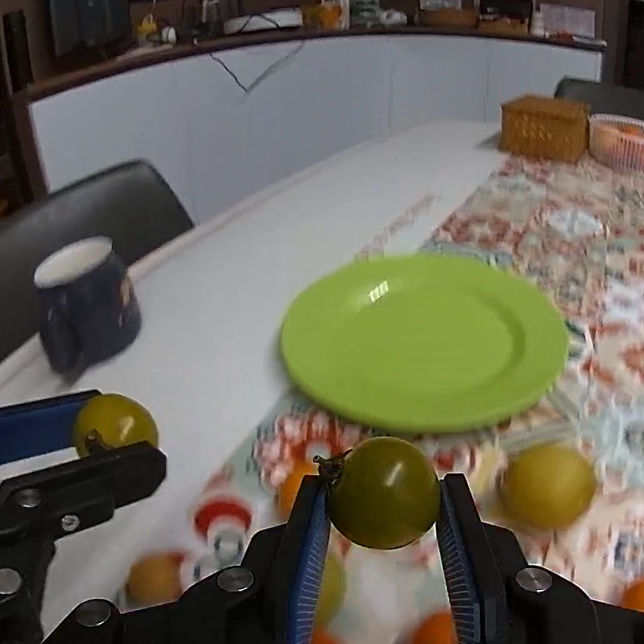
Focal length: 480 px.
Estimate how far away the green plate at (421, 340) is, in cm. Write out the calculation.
Physical size ≈ 21.2 cm
Opposite edges: (281, 343), (566, 343)
Size in pixels = 566 − 281 = 285 px
Distance = focal length × physical size ÷ size in pixels = 480 × 21.2 ÷ 285 = 35.7 cm
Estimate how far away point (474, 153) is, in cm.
82.6
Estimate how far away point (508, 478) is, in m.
0.240
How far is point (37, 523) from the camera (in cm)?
7.7
